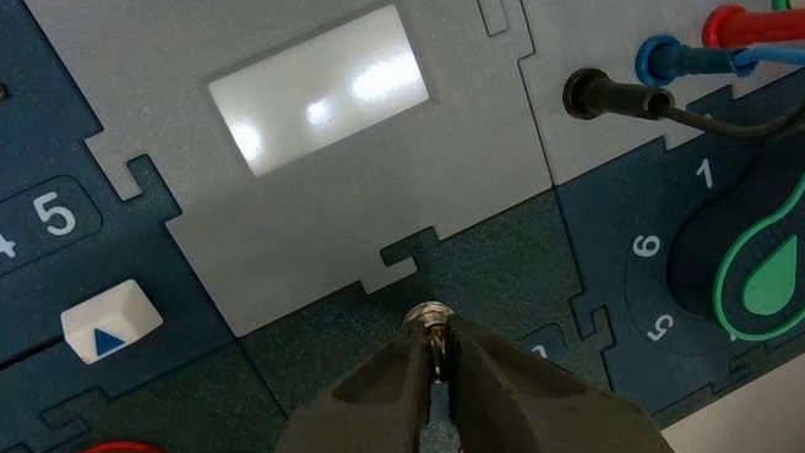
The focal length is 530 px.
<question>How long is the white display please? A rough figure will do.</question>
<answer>5cm</answer>
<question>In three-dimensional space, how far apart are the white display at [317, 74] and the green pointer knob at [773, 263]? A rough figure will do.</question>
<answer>14cm</answer>
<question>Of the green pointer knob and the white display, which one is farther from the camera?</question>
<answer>the green pointer knob</answer>
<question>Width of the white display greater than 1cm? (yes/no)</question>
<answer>yes</answer>
